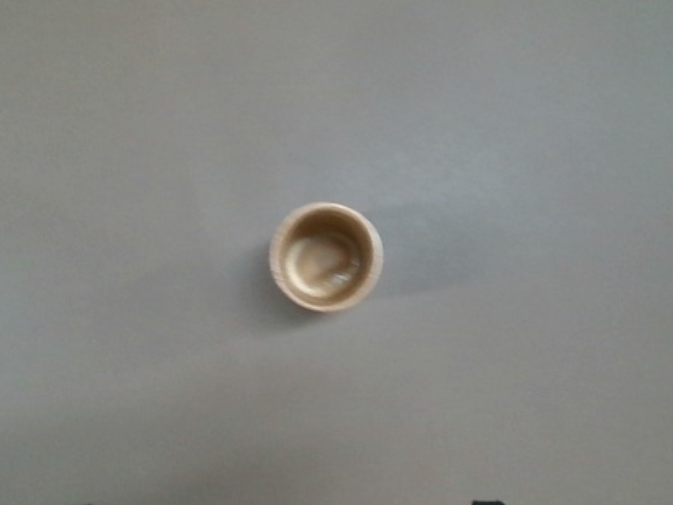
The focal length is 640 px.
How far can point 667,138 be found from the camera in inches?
23.74

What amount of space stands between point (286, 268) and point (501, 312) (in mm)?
208

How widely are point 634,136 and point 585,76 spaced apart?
0.073 m

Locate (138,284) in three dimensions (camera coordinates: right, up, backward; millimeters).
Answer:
(-184, -30, -586)

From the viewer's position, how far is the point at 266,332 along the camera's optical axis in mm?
589

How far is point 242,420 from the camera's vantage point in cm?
58.6

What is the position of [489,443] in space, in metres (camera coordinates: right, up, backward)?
(0.144, -0.180, -0.592)

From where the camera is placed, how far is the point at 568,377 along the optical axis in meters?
0.595

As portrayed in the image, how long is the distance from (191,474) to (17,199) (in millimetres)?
303

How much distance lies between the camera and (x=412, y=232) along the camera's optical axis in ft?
1.951

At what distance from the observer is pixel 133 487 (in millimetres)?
581

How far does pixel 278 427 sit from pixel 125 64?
365 millimetres

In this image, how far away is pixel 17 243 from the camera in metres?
0.583

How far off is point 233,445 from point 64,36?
0.410 meters

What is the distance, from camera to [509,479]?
591 millimetres

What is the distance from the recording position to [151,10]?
591mm

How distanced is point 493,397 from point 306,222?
0.826ft

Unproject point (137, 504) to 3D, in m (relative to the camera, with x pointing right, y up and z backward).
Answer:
(-0.187, -0.237, -0.581)
